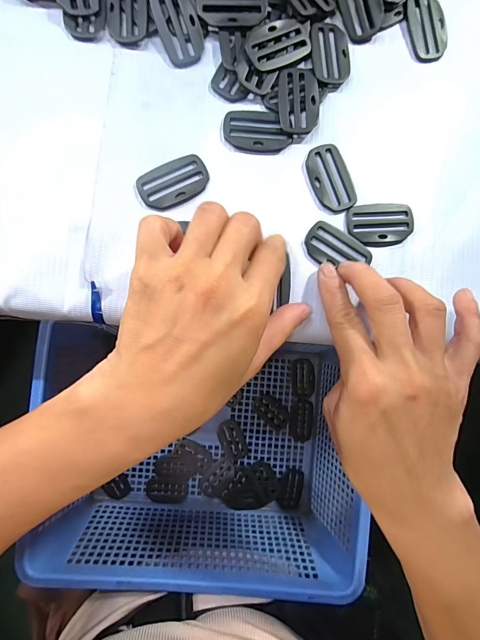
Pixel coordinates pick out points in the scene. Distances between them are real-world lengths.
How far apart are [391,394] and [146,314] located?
12.8 centimetres

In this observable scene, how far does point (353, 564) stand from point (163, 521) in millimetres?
193

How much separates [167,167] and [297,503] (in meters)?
0.38

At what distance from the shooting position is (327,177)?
230 millimetres

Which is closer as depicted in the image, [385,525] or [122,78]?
[385,525]

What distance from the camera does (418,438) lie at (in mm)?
175

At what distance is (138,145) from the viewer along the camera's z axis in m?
0.22

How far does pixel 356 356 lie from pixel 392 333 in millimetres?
22

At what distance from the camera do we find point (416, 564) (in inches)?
7.43

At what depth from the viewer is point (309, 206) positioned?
0.23 m

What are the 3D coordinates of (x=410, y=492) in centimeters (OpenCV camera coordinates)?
(8.8, 9.0, 17.6)

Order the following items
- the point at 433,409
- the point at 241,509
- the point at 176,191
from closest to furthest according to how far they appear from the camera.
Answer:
the point at 433,409 → the point at 176,191 → the point at 241,509

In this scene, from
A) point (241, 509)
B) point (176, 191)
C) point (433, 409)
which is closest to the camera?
point (433, 409)

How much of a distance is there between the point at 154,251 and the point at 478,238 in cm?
22.2

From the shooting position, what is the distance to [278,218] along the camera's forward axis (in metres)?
0.23

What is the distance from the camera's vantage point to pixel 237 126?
228mm

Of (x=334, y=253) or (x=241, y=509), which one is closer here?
(x=334, y=253)

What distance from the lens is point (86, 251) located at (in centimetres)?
21.4

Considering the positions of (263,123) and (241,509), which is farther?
(241,509)

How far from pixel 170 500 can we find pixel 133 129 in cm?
37.4

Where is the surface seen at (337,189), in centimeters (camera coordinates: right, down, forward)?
(6.6, -8.8, 23.0)

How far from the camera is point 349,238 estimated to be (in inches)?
9.04

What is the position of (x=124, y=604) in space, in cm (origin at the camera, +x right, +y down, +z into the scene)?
(-10.1, 25.1, 29.9)
